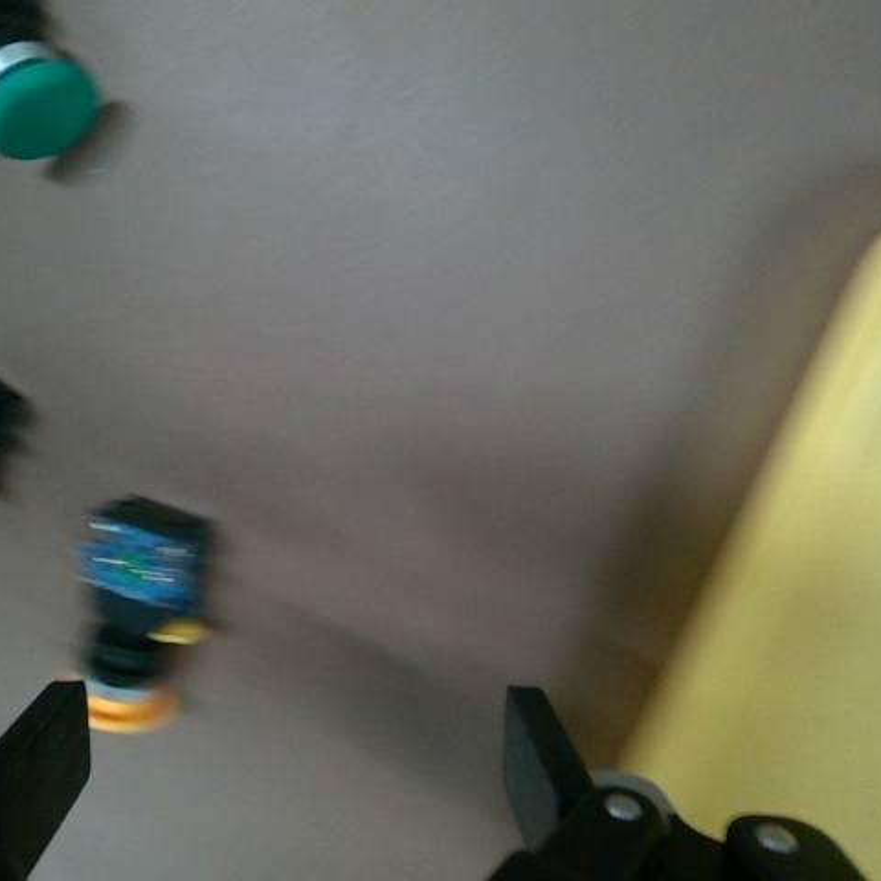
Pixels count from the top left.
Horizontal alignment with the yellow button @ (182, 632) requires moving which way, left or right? Left
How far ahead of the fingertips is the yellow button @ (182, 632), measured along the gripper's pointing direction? Around 7.7 centimetres
